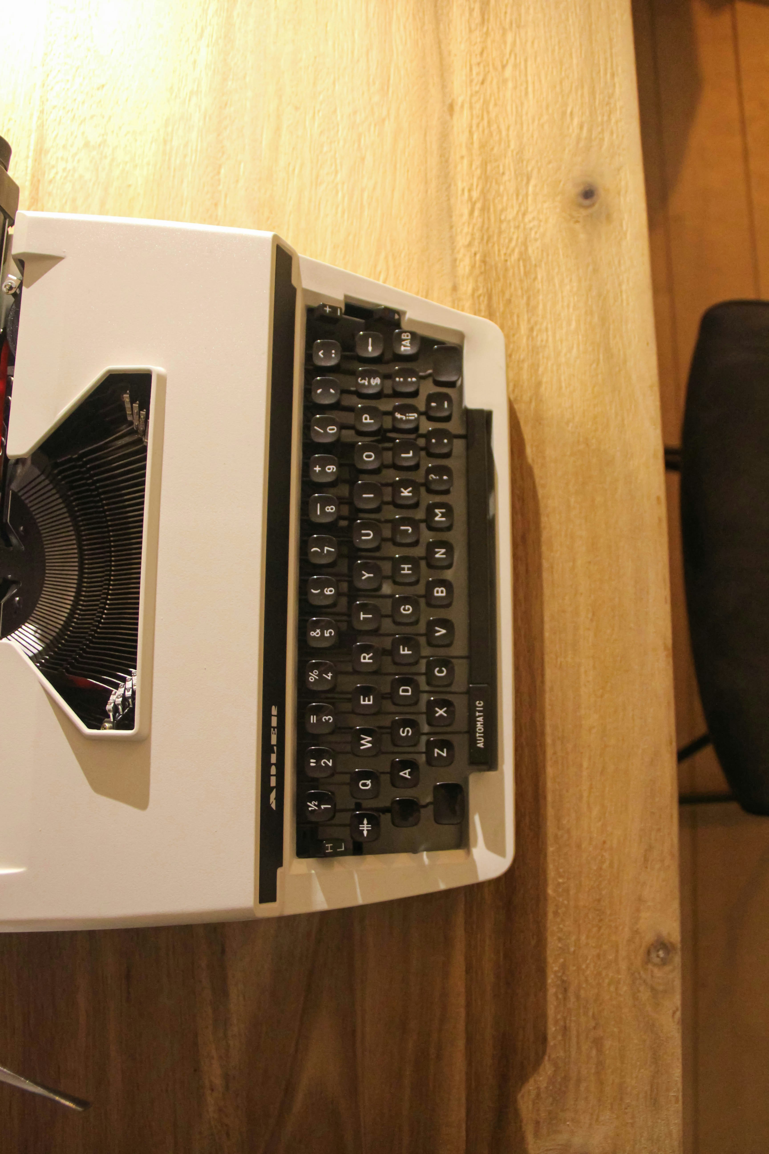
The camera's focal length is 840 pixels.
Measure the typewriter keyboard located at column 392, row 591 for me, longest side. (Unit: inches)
About 9.8 in, I think.
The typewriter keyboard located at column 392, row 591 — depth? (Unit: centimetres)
Roughly 39.4 cm.
